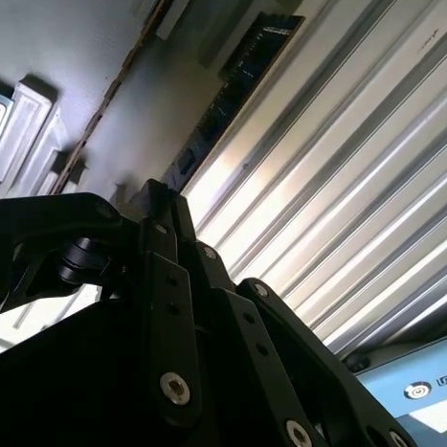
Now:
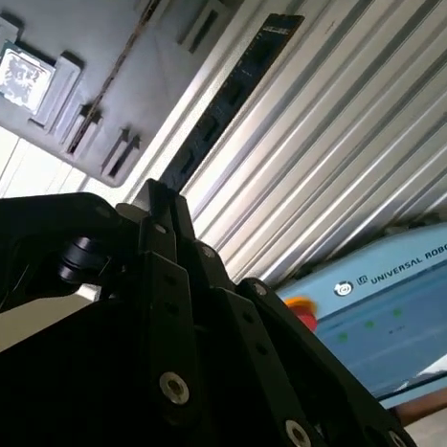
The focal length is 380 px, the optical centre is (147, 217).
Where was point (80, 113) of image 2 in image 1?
[54, 166]
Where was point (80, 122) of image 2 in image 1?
[53, 181]
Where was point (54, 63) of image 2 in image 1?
[10, 94]
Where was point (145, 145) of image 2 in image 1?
hidden
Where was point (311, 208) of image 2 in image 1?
[371, 280]
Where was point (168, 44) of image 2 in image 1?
[185, 63]
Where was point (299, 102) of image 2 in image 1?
[368, 146]
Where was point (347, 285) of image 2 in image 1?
[420, 384]
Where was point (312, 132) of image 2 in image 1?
[382, 185]
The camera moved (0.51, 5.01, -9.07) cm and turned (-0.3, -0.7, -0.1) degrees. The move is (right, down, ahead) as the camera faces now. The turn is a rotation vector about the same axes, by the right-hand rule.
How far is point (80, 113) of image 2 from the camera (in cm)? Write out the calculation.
Same point in image 1: (54, 166)
Lens distortion: small
With the camera's turn undone = (54, 166) rotated by (0.3, 0.7, 0.1) degrees = (59, 164)
Shift in y = 164 - 113 = 51 px
Pixels from centre = 164 - 217 = -53 px
Depth = (focal length × move down - pixels from centre × move ahead) / shift = (380 × 5.01 - (-53) × (-9.07)) / 51 = (1903.8 - 480.71) / 51 = 1423.09 / 51 = 27.9 cm
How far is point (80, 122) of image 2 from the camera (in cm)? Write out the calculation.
Same point in image 1: (53, 181)
Lens distortion: small
With the camera's turn undone = (53, 181) rotated by (0.3, 0.7, 0.1) degrees = (58, 179)
Shift in y = 179 - 122 = 57 px
Pixels from centre = 179 - 217 = -38 px
Depth = (focal length × move down - pixels from centre × move ahead) / shift = (380 × 5.01 - (-38) × (-9.07)) / 57 = (1903.8 - 344.66) / 57 = 1559.14 / 57 = 27.4 cm
